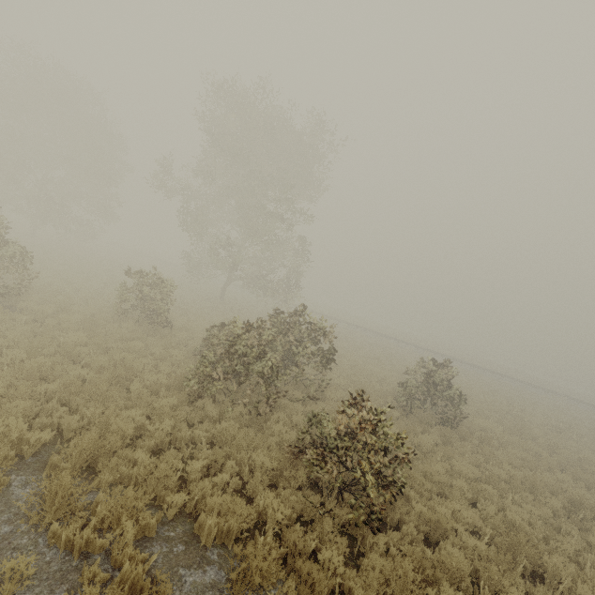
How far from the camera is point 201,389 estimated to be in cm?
969

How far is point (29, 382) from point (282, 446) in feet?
21.9

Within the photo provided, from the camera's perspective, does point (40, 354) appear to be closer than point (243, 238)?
Yes

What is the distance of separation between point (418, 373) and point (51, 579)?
44.9ft

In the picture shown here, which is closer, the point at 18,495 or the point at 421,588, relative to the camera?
the point at 18,495

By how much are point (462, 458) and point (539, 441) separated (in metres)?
7.19

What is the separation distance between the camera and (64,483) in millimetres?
4479

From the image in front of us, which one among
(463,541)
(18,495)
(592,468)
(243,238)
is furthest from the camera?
(243,238)

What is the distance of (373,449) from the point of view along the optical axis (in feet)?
20.3

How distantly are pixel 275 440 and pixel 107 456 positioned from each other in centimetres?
405

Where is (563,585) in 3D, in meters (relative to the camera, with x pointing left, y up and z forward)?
(-5.33, -5.77, 6.04)

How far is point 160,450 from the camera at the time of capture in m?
7.03

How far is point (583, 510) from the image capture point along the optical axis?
379 inches

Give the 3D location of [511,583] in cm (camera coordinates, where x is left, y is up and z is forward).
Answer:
(-418, -560, 590)

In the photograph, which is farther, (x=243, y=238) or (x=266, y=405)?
(x=243, y=238)

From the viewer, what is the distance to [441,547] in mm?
6407

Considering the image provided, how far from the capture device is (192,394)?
29.3ft

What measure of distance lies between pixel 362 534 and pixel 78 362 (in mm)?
9666

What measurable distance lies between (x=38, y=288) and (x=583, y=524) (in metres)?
23.7

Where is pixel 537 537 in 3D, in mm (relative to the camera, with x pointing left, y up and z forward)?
(-6200, -6199, 7788)

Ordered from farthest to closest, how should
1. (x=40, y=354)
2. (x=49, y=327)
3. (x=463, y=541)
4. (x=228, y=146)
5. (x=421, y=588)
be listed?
1. (x=228, y=146)
2. (x=49, y=327)
3. (x=40, y=354)
4. (x=463, y=541)
5. (x=421, y=588)

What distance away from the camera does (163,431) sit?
7028 millimetres

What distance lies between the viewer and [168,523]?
5192 millimetres
